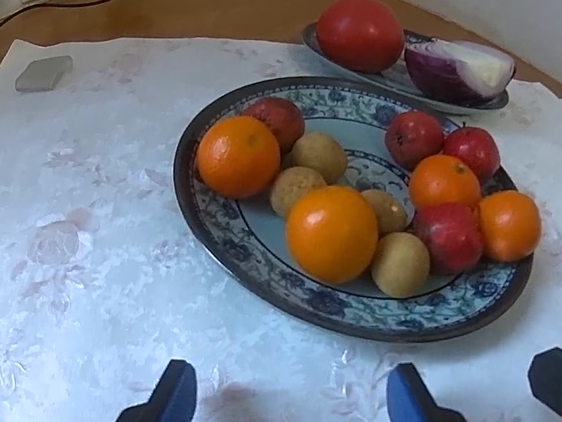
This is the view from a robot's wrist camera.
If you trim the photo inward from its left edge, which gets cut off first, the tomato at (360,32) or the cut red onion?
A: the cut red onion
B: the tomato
B
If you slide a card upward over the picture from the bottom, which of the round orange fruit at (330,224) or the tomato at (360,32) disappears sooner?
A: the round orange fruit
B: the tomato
A
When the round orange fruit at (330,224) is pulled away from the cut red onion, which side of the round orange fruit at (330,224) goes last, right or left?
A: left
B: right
B
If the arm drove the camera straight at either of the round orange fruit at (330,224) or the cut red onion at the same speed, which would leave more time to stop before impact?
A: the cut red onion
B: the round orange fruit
A
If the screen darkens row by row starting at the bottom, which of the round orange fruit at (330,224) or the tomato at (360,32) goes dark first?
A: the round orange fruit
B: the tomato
A
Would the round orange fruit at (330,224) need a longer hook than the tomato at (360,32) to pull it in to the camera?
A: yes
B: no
B
